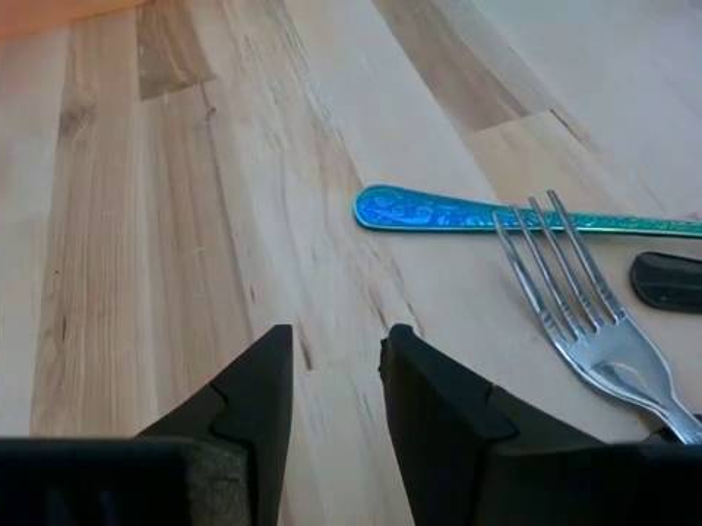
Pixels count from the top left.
Which way must the blue-handled fork at (521,219) move to be centred horizontally in the photo, right or left? Answer: Left
in the image, relative to the black handle at (692,285), is the blue-handled fork at (521,219) left or right? Answer: Left
Will the fingertips go beyond the black handle at (692,285) if the gripper is pushed forward 0.017 meters? Return a boolean. Answer: False
